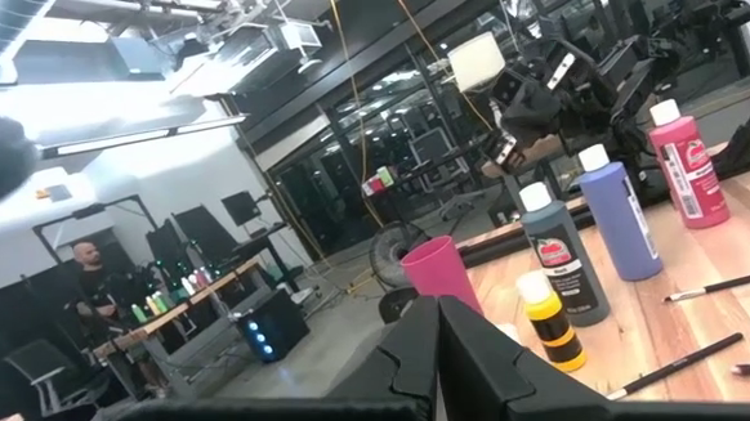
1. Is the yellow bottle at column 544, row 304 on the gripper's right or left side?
Right
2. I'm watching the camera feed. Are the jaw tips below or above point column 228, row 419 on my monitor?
Above
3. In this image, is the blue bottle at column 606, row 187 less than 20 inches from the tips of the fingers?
Yes
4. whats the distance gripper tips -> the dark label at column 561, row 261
About 36.3 centimetres
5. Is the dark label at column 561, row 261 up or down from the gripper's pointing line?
Down
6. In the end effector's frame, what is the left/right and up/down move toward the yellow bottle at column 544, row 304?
12.3 centimetres right, 14.2 centimetres down
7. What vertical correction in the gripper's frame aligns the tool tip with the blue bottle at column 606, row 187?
5.1 centimetres down
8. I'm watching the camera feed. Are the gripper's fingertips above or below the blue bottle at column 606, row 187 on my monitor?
Below
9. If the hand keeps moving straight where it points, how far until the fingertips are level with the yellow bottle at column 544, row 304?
About 25.6 centimetres
